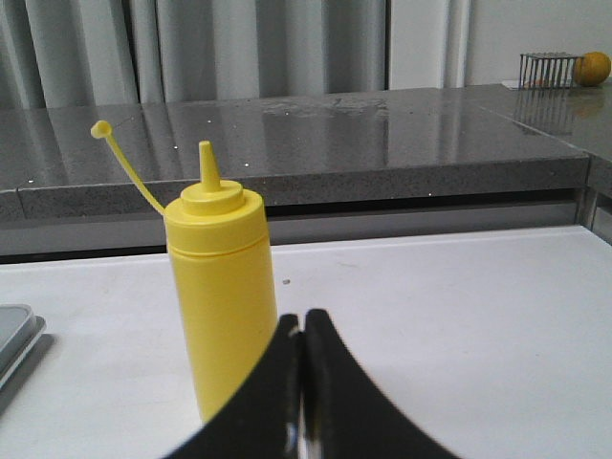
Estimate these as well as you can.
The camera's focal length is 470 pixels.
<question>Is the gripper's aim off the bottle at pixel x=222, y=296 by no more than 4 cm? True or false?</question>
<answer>False.</answer>
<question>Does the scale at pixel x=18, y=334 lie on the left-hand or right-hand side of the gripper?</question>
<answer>Left.</answer>
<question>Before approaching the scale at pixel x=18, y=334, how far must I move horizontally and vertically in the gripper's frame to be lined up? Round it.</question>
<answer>24 cm to the left / 16 cm down.</answer>
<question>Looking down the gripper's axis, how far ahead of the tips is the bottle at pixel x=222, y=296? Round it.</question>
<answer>15 cm.</answer>
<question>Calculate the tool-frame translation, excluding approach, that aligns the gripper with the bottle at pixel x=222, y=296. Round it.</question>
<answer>5 cm to the left / 7 cm down.</answer>
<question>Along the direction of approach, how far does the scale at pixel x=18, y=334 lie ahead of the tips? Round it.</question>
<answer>24 cm.</answer>
